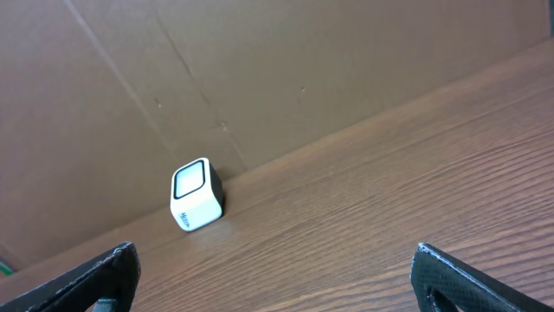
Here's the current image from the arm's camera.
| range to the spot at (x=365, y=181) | 43 cm |
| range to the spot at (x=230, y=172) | 69 cm |
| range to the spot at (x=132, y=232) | 68 cm |
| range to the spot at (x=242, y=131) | 65 cm |
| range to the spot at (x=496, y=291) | 6 cm |
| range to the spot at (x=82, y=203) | 75 cm |
